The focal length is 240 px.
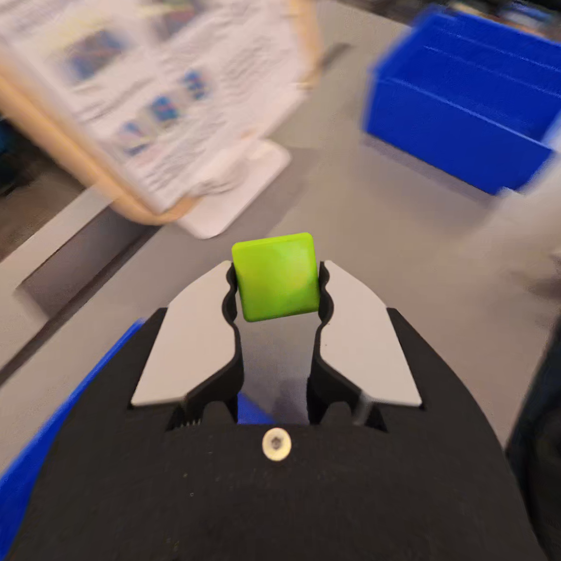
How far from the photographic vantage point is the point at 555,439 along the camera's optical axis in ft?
1.13

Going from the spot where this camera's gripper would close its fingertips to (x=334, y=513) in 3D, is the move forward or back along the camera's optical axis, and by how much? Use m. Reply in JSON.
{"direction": "back", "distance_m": 0.103}

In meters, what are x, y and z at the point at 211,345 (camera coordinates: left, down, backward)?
(0.022, 0.021, -0.076)

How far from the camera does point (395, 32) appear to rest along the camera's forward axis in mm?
549

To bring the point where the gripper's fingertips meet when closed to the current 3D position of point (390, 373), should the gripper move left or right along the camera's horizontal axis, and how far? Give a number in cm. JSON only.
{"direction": "right", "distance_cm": 3.3}

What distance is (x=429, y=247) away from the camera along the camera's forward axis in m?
0.37

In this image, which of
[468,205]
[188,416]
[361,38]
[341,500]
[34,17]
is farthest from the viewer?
[361,38]

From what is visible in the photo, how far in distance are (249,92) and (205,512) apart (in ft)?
1.17

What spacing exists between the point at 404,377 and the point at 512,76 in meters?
0.63

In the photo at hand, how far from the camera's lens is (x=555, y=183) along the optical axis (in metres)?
0.40

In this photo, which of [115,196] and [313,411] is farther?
[313,411]

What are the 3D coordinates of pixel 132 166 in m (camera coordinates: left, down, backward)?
(0.145, -0.111, -0.230)

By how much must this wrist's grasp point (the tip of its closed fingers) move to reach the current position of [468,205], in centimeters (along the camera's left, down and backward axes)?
(-31.5, -11.5, -24.9)

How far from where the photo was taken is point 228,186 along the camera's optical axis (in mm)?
423

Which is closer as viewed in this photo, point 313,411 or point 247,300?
point 247,300

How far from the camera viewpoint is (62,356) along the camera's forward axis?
34.7cm

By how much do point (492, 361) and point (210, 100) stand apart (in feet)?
1.56

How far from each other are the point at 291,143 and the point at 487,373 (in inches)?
19.11

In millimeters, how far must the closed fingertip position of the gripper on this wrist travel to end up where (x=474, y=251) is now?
379

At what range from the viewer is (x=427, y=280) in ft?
1.17

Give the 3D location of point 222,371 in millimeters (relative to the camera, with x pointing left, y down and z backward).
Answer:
(17, 26, -68)

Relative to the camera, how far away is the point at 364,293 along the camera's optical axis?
0.327 ft

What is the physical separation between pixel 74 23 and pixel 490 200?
555 mm

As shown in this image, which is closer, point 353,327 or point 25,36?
point 353,327

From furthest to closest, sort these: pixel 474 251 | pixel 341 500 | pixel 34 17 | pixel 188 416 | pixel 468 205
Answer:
pixel 468 205 > pixel 474 251 > pixel 34 17 > pixel 188 416 > pixel 341 500

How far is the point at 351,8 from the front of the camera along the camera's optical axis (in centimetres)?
58.7

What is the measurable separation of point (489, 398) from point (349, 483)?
0.38 meters
